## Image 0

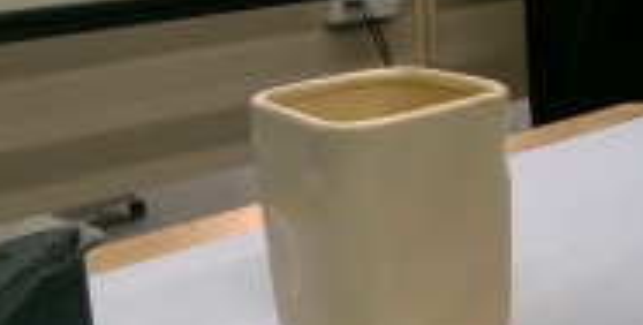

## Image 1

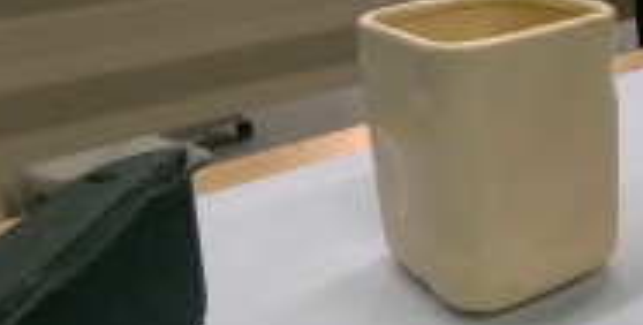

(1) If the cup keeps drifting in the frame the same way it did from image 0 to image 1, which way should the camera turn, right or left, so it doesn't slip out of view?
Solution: right
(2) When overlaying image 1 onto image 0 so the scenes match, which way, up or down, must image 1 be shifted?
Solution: down
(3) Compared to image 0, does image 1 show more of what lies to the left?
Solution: yes
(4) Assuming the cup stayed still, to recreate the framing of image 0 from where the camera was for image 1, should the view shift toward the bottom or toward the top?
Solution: toward the top
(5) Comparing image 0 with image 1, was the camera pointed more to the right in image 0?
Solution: yes
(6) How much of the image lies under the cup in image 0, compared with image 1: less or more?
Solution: less
